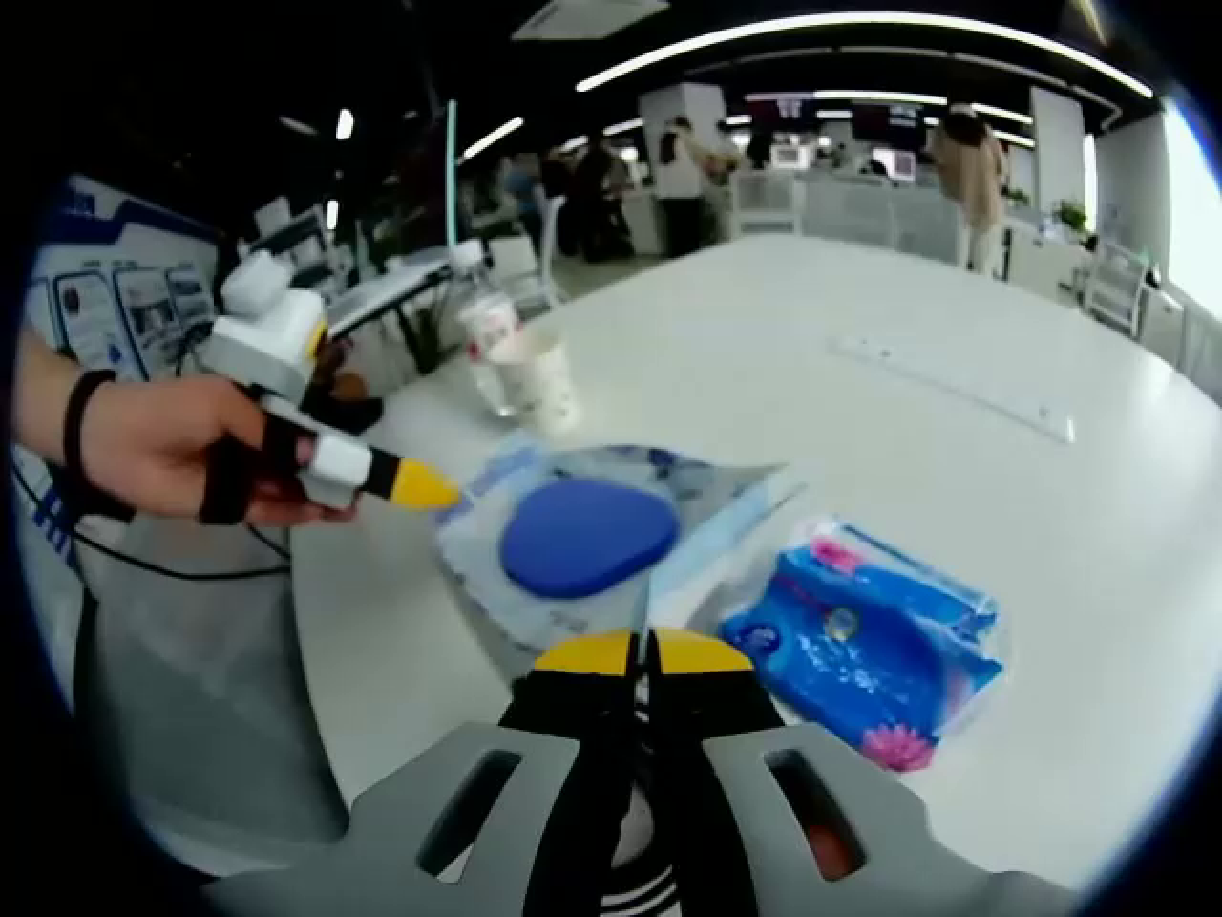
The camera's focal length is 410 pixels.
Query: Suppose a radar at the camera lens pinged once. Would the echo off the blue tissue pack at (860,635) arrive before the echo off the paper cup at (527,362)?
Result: Yes
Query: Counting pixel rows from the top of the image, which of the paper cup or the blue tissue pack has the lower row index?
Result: The paper cup
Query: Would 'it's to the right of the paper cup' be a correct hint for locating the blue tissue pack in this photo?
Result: Yes
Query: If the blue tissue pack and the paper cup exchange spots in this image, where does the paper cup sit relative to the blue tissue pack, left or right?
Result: Right
